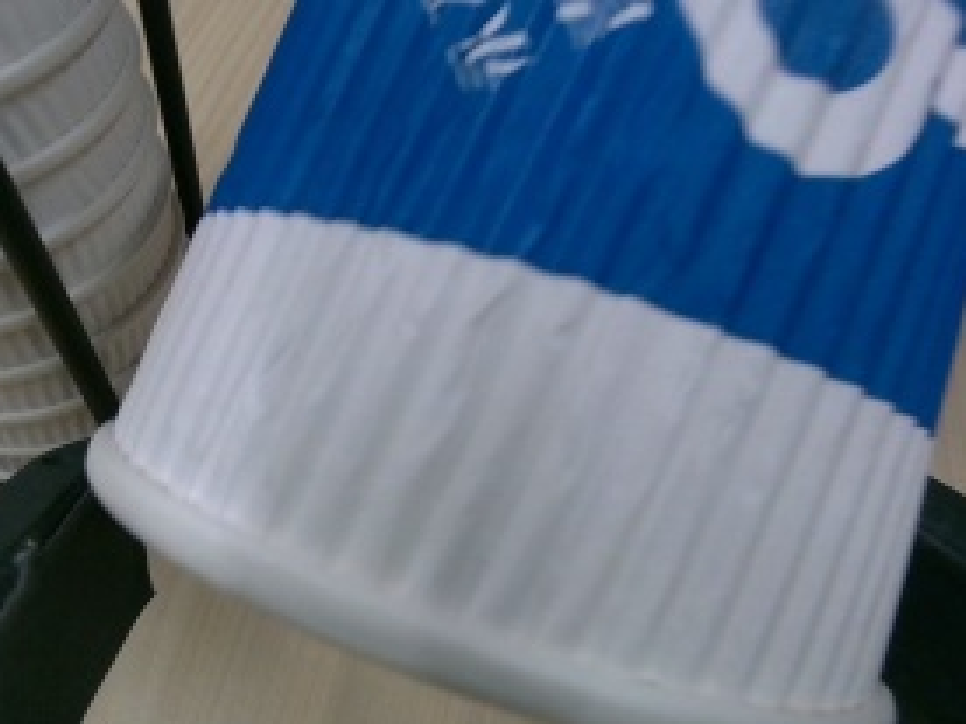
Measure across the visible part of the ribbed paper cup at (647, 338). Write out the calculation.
Real span ≈ 6.4 cm
Edge pixels: (189, 248), (941, 396)
Span in the image = √((941 − 189)² + (396 − 248)²) = 766 px
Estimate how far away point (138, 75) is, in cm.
14.3
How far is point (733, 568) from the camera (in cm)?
5.7
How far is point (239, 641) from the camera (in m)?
0.19
